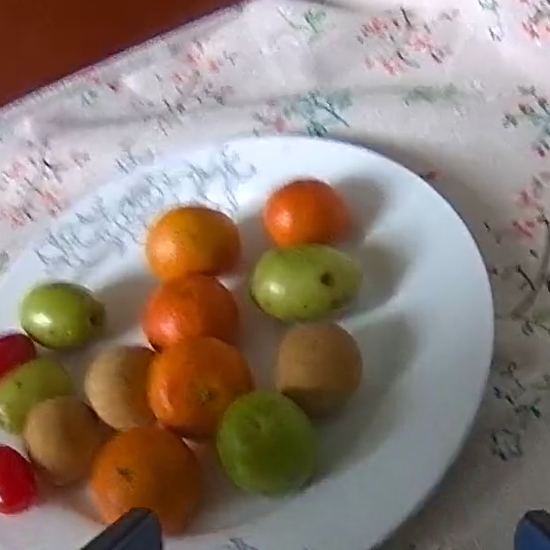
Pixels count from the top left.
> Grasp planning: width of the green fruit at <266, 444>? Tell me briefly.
Edge to edge, the green fruit at <266, 444> spans 1.1 in.
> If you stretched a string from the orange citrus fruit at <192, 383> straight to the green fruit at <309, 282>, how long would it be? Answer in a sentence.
Taking depth into account, the orange citrus fruit at <192, 383> and the green fruit at <309, 282> are 2.0 in apart.
